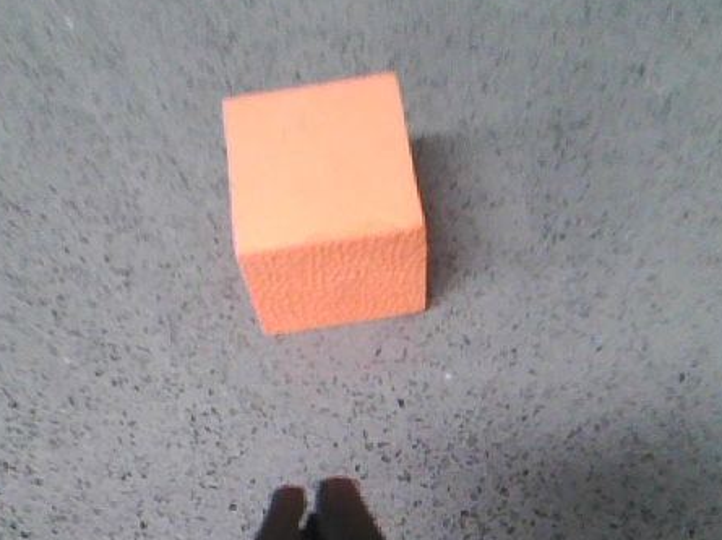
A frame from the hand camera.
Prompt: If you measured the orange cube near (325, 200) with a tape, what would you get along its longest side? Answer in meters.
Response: I'd guess 0.083 m.

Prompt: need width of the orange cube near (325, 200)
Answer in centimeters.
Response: About 5.8 cm, judging by the image.

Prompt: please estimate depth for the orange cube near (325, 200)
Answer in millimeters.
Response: Estimated at 247 mm.

